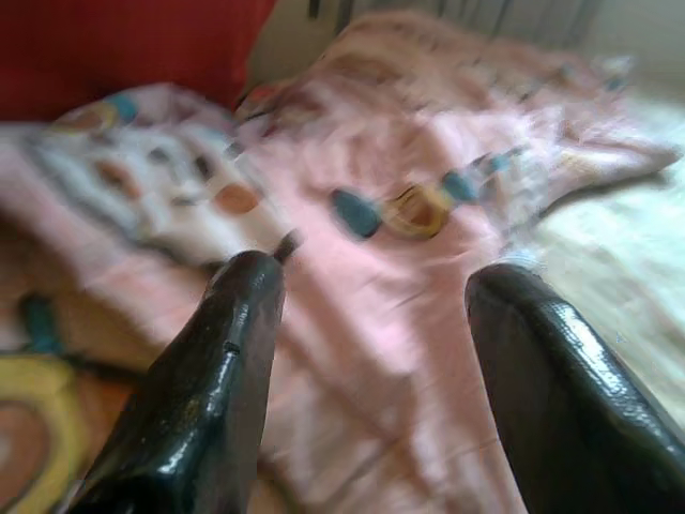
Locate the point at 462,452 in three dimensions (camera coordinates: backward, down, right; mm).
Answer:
(-253, 115, 74)

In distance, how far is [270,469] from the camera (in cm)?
23.2

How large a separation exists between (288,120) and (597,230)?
0.43 meters

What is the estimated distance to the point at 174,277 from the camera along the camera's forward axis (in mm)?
233

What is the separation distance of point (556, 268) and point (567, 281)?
20 millimetres

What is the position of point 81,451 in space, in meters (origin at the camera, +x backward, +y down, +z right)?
(-0.185, 0.083, -0.110)

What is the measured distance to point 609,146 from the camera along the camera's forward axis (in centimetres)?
70.2

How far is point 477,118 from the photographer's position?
58.7cm

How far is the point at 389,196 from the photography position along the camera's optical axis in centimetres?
41.1

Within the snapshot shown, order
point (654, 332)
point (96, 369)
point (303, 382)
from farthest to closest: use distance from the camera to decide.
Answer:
point (654, 332), point (303, 382), point (96, 369)

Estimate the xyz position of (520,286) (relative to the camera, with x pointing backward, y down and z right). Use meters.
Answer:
(-0.084, 0.006, 0.036)

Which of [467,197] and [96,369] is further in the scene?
[467,197]

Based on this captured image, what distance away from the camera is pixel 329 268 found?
29.6cm

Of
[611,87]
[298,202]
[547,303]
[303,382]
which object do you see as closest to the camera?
[547,303]

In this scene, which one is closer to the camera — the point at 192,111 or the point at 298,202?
the point at 298,202

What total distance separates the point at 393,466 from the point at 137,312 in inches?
6.57

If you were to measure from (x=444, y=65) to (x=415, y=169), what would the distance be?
601mm

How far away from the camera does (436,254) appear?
35.2cm

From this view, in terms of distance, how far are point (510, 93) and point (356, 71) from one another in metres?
0.32

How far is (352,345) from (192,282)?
100 millimetres

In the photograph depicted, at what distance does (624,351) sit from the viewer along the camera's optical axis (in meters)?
0.39

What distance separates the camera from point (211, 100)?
608 mm

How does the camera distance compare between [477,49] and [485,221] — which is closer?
[485,221]
